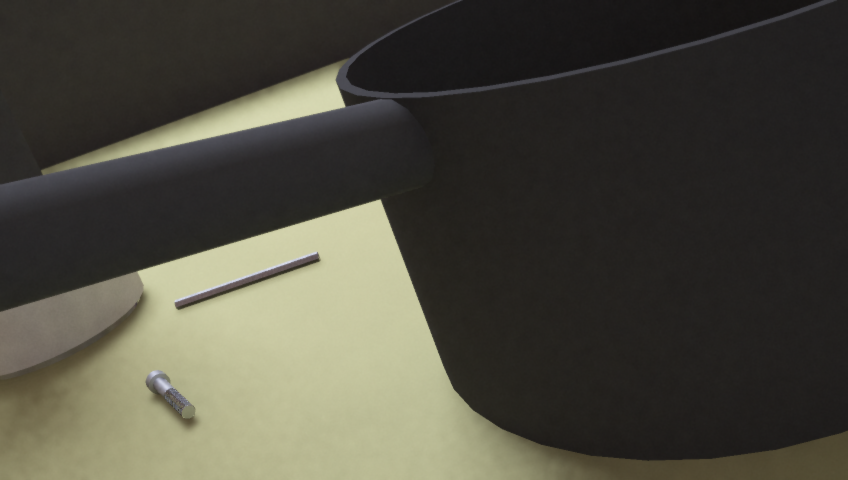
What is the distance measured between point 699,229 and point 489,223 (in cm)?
4.5

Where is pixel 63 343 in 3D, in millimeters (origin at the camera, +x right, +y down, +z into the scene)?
(-152, 44, 367)

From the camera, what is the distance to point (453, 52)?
0.996ft

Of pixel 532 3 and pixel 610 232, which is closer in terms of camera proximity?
pixel 610 232

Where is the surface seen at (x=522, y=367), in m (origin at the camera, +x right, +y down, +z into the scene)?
(0.024, 0.031, 0.211)

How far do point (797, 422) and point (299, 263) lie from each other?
0.780ft

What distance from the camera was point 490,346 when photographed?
216 mm

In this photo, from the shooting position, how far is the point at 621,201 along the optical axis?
6.88 inches

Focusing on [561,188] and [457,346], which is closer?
[561,188]

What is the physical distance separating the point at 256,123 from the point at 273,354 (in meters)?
0.43

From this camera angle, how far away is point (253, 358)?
31.7 centimetres

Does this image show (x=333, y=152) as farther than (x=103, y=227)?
Yes

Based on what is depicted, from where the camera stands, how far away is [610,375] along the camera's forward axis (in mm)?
197

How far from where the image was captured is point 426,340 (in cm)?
29.0

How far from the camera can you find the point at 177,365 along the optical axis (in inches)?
13.04

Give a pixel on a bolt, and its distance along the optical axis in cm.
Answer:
[169, 393], 29.8 cm

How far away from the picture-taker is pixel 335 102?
2.271 feet
